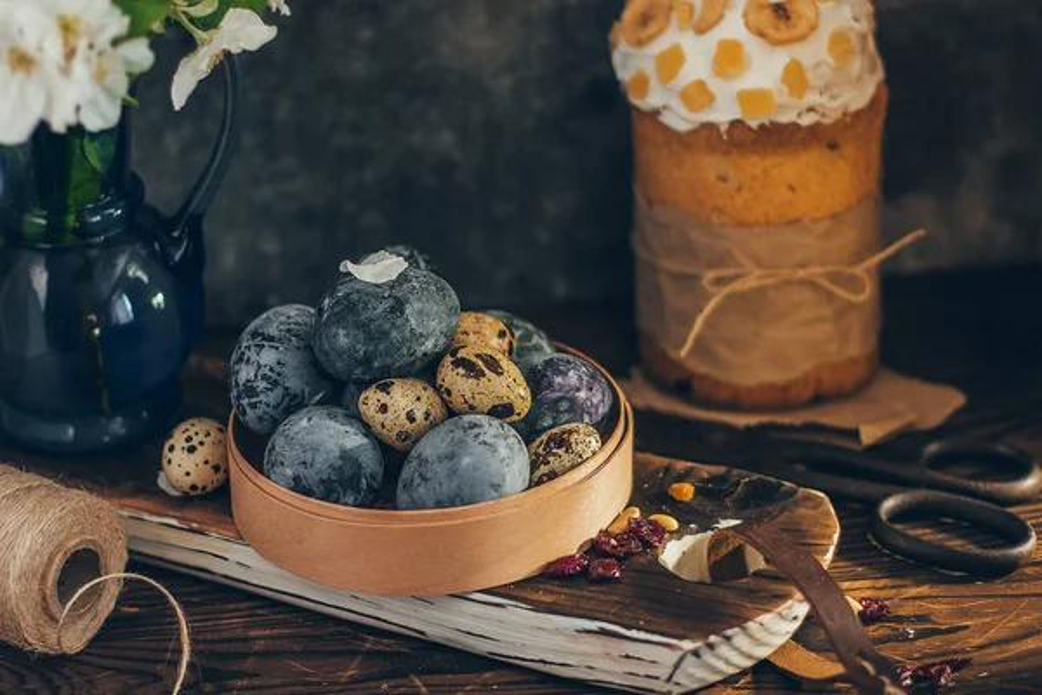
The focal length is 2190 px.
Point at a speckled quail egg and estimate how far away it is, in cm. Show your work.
Position in the image: (483, 384)
Edges: (438, 365), (530, 403)
Size in the image = √((530 - 438)² + (403 - 365)²) = 100 px
Real size ≈ 3.4 cm
Depth = focal length · real size / size in the image = 2190 · 3.4 / 100 = 74.5 cm
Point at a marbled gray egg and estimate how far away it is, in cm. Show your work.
Position in the image: (384, 325)
Edges: (313, 346), (459, 304)
Size in the image = √((459 - 313)² + (346 - 304)²) = 152 px
Real size ≈ 5.2 cm
Depth = focal length · real size / size in the image = 2190 · 5.2 / 152 = 74.9 cm
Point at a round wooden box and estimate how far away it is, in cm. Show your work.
Position in the image: (429, 532)
Edges: (245, 536), (624, 504)
Size in the image = √((624 - 245)² + (536 - 504)²) = 380 px
Real size ≈ 12.7 cm
Depth = focal length · real size / size in the image = 2190 · 12.7 / 380 = 73.2 cm
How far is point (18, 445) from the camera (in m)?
0.853
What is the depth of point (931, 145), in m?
1.002
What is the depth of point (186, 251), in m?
0.844
